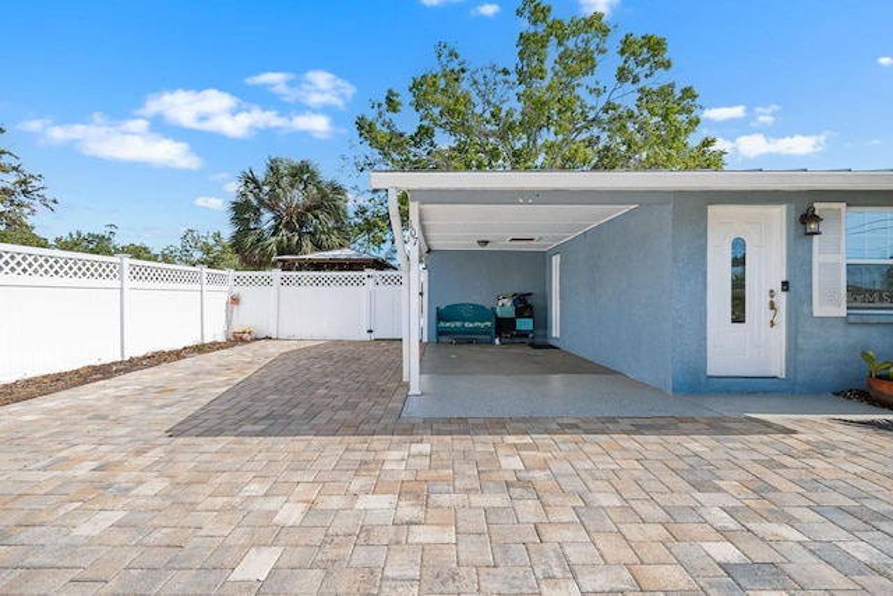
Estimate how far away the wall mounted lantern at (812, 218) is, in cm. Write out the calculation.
Edges: (811, 205), (811, 236)
Physical size ≈ 33.9 cm
Apparent size = 236 - 205 = 31 px
Focal length ≈ 480 px
Distance = focal length × physical size / apparent size = 480 × 33.9 / 31 = 524.9 cm
